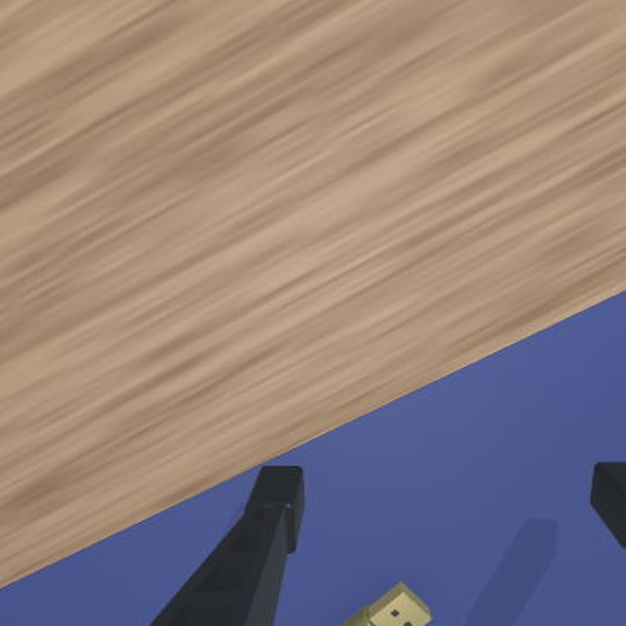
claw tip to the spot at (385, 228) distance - 62 mm.
